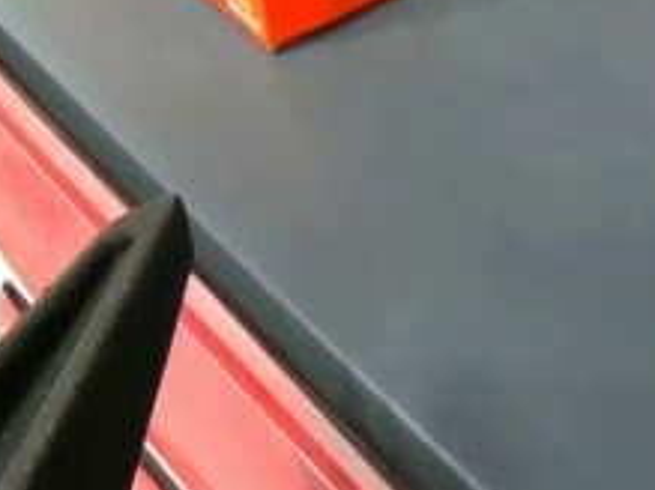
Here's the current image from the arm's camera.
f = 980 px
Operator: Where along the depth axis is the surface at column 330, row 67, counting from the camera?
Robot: ~237 mm
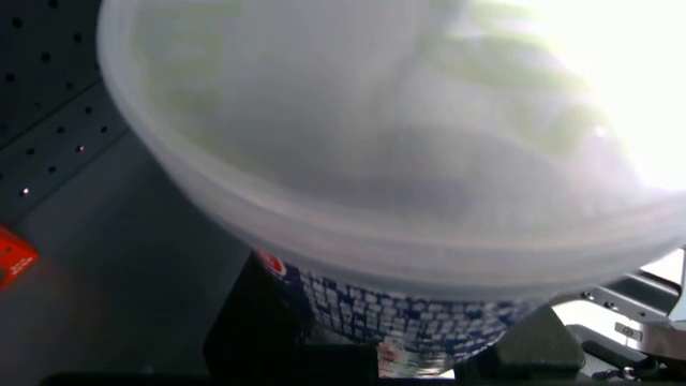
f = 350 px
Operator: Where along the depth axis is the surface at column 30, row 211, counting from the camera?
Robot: ~271 mm
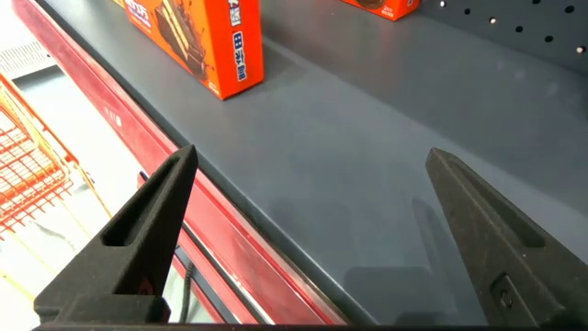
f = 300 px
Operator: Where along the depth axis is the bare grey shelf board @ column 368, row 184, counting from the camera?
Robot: ~186 mm
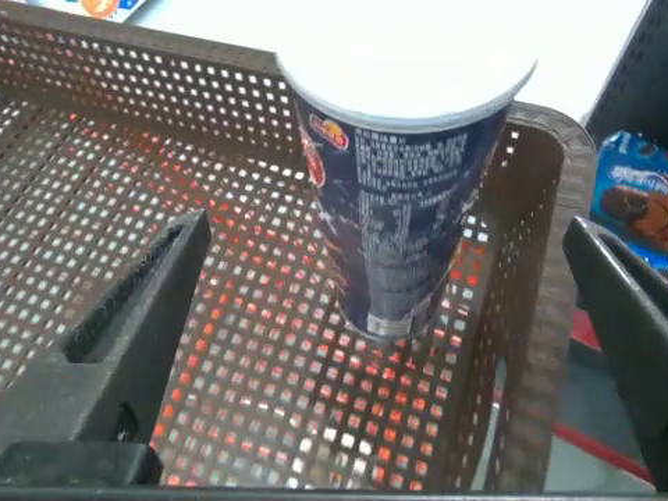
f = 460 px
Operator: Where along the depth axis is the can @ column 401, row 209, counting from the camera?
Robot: ~152 mm
